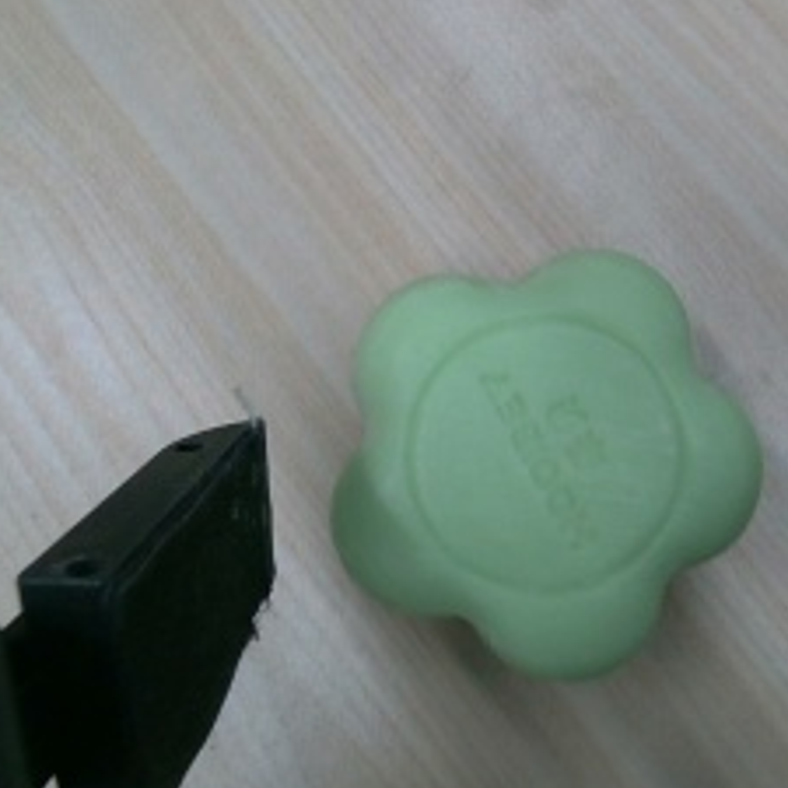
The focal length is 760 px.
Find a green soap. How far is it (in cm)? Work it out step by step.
Position in the image: (551, 478)
Opposite edges: (396, 607), (674, 292)
Span in pixels = √((674 − 396)² + (607 − 292)²) = 420 px
Real span ≈ 6.1 cm
Depth = focal length × real span / span in pixels = 760 × 6.1 / 420 = 11.0 cm
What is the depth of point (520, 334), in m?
0.11
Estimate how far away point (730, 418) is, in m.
0.11
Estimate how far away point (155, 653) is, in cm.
6.7
